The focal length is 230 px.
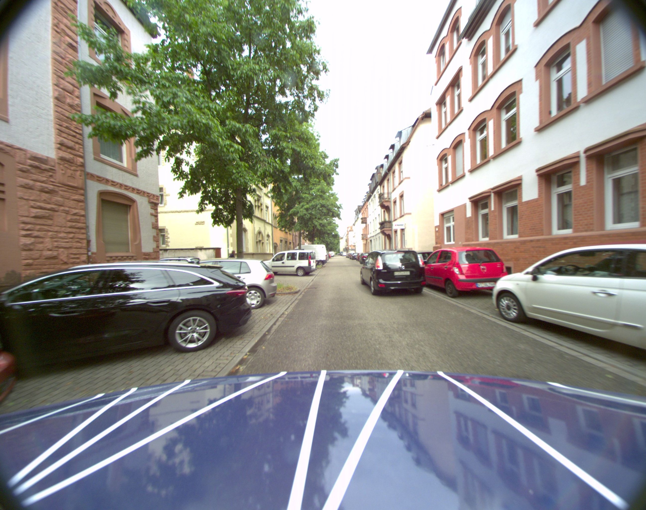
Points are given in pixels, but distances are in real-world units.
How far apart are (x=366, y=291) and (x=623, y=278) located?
7.19 meters

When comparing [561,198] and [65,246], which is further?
[561,198]

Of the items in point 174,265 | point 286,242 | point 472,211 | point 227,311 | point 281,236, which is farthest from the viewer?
point 286,242

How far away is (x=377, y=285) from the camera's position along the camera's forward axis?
6.84 m

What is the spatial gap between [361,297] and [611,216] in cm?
698

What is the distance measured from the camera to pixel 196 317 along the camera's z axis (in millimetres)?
3557

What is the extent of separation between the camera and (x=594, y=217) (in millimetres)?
5915

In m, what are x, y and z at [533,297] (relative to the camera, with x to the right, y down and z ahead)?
(3.61, 0.68, 3.90)

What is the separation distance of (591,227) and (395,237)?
20325 millimetres

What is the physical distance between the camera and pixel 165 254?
15666mm

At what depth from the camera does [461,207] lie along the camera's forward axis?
1212cm

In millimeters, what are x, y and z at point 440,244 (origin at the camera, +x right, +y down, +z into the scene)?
(7540, -866, 14773)

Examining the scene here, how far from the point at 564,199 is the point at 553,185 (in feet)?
2.36

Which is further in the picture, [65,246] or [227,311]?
[65,246]

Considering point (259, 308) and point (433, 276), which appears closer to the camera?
point (259, 308)

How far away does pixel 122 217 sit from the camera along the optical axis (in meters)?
8.98

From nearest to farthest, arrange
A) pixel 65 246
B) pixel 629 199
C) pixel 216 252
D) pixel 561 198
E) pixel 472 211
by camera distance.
pixel 629 199 → pixel 65 246 → pixel 561 198 → pixel 472 211 → pixel 216 252

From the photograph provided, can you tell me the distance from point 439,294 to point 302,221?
18027 millimetres

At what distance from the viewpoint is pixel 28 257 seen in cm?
589

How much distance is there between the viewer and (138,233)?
947 cm

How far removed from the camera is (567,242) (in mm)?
6511

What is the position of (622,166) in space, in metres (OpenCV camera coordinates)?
(7.28, -2.21, 5.53)

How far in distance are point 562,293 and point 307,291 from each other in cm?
830
